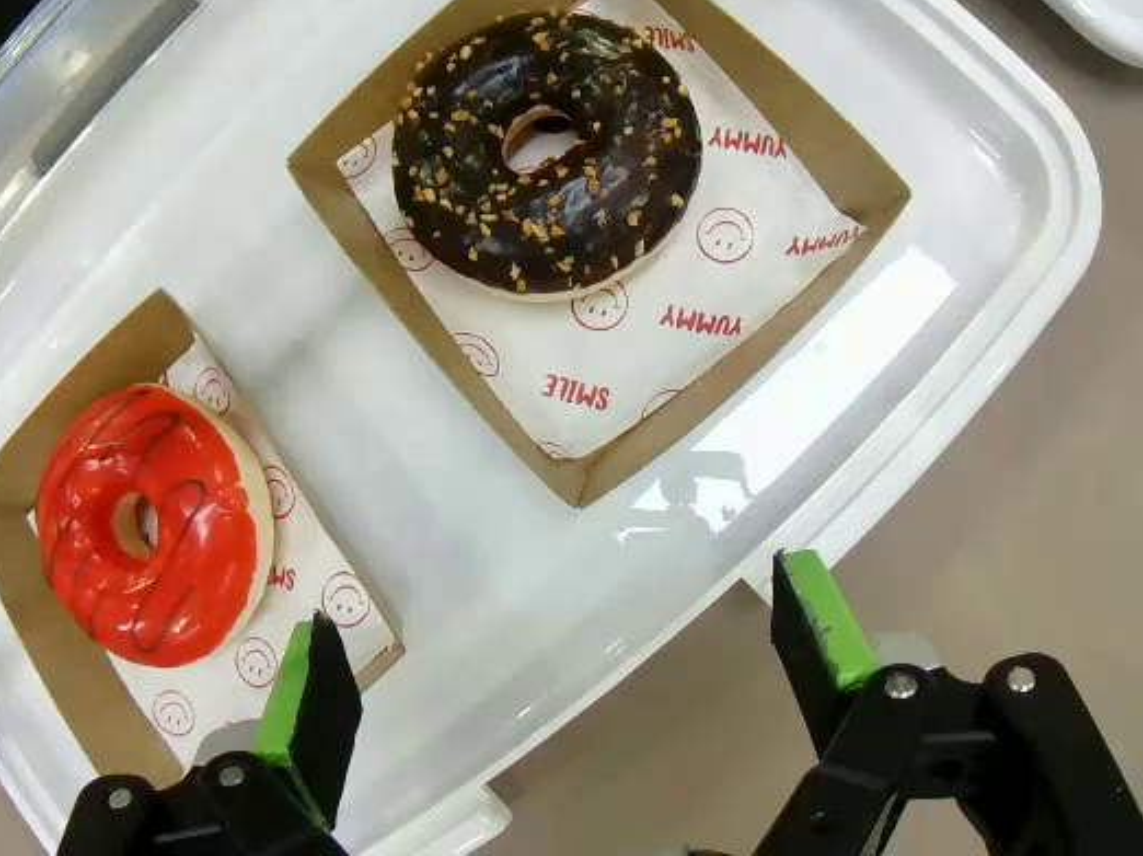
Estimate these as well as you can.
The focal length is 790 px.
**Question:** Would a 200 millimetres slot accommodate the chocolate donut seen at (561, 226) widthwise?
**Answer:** Yes.

